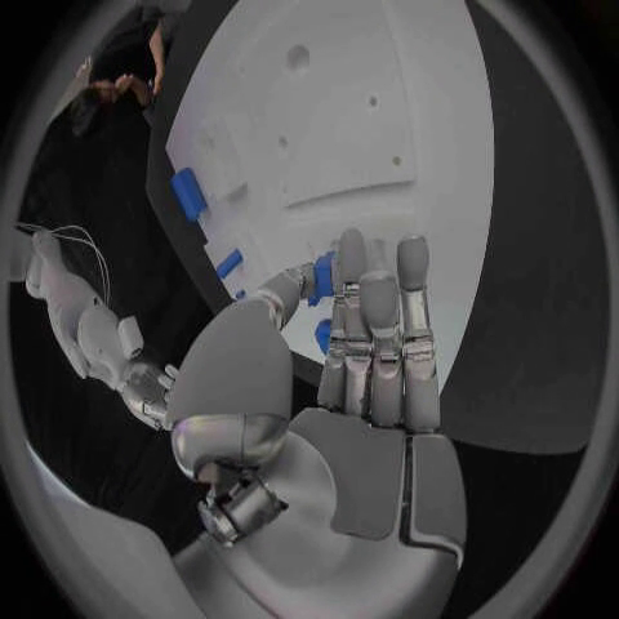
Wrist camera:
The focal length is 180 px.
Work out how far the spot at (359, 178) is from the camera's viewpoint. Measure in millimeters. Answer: Its depth is about 97 mm.
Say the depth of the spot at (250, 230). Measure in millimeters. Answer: Looks like 187 mm.
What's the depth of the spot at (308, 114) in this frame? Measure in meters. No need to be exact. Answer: 0.09 m from the camera.
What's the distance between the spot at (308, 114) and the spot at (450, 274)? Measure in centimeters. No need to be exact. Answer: About 13 cm.
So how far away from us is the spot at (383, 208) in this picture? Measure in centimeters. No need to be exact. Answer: Roughly 10 cm from the viewpoint.
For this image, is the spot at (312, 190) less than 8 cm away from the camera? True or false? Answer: false
